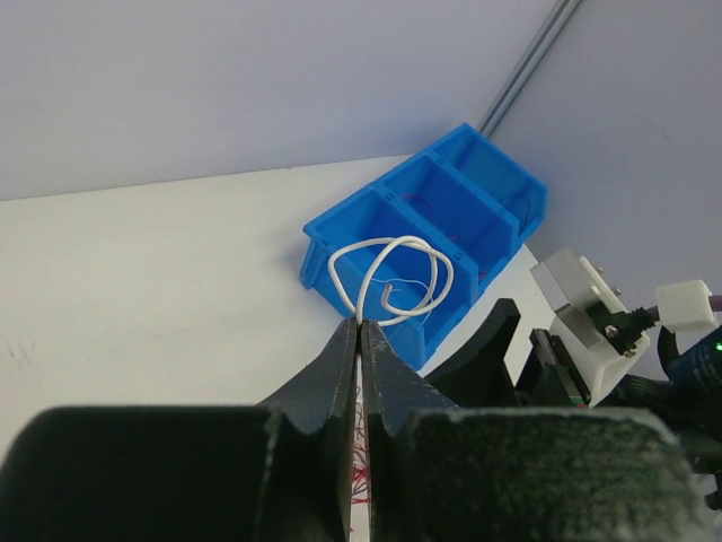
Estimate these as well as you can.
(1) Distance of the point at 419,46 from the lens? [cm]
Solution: 69.8 centimeters
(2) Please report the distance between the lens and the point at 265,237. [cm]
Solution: 68.6 centimeters
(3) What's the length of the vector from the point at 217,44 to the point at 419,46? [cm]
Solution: 32.0 centimeters
